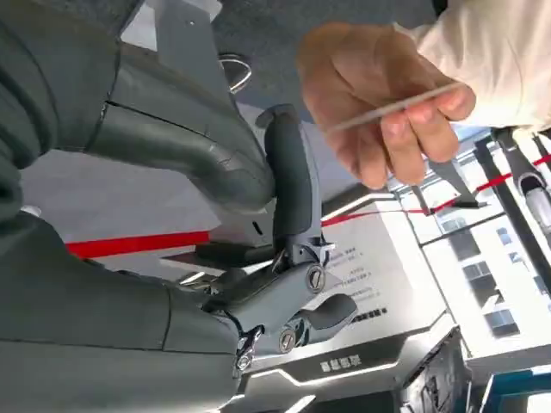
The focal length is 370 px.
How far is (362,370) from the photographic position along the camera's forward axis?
4.599 metres

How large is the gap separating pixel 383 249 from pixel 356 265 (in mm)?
394

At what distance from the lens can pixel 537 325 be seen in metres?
4.153

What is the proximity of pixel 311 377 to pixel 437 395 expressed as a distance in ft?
8.961

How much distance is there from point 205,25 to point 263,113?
39.26 inches

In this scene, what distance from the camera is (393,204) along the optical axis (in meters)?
5.136

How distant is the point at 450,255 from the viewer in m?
4.733

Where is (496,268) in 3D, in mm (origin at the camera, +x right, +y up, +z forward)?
(2676, -747, 4450)

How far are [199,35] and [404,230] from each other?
425.2cm

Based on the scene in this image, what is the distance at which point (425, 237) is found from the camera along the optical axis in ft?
16.188

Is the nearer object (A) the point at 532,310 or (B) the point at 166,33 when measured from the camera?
(B) the point at 166,33

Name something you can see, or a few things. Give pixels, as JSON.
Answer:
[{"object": "card", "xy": [391, 107]}]

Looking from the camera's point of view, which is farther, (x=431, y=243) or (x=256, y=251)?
(x=431, y=243)

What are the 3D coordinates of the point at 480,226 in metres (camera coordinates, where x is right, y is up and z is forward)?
(2.557, -0.252, 4.587)

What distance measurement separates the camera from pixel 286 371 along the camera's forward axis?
5083mm

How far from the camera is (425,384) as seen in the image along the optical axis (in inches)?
91.03

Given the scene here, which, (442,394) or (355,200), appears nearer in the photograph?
(442,394)

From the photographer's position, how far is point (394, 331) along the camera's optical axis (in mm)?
4473
